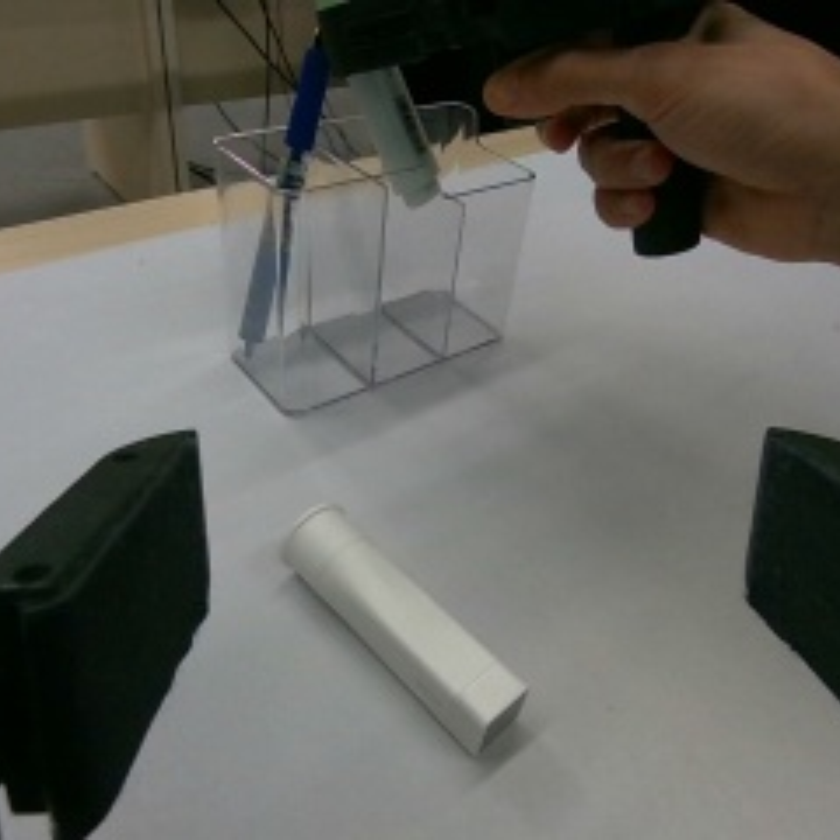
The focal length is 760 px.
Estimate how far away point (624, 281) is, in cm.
45.0
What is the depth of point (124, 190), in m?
1.985
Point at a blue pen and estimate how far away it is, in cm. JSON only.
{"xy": [281, 194], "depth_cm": 26.2}
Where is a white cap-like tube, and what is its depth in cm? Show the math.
Position in the image: (407, 628)
Endpoints: (299, 523), (502, 726)
Span in pixels = √((502 − 299)² + (726 − 523)²) = 287 px
True span ≈ 8.9 cm
Depth = focal length × true span ÷ span in pixels = 760 × 8.9 ÷ 287 = 23.6 cm
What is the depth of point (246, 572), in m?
0.259
